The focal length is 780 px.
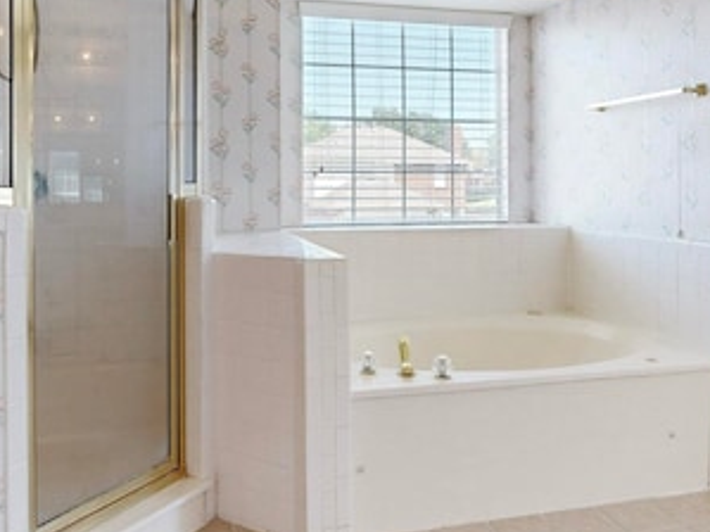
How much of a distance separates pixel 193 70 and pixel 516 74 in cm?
192

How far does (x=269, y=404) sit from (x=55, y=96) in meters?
1.10

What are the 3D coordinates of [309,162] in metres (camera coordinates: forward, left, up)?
(3.83, 0.21, 0.52)

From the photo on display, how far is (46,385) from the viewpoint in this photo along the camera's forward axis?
88.8 inches

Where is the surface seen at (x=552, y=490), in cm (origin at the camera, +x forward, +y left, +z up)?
(261, -66, -73)

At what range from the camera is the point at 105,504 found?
2.41 m

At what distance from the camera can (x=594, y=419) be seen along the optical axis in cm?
262

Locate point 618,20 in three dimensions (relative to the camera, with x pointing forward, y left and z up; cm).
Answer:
(324, -116, 108)

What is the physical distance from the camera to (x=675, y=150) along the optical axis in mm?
2911

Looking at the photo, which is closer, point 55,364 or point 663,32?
point 55,364

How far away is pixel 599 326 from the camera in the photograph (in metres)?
3.38

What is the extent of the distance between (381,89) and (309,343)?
76.8 inches

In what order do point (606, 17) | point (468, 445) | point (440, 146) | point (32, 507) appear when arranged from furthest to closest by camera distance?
point (440, 146) > point (606, 17) > point (468, 445) > point (32, 507)

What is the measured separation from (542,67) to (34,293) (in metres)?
2.80

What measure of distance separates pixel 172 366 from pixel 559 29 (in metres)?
2.49

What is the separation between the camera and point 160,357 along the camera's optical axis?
8.64 feet

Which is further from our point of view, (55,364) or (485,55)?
(485,55)

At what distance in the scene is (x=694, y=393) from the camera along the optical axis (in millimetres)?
2681

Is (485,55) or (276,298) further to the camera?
(485,55)

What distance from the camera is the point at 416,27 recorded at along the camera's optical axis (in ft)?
12.9

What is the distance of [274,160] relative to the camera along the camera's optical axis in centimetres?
349

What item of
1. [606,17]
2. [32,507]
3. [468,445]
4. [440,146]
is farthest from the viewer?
[440,146]

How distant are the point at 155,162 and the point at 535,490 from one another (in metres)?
1.65
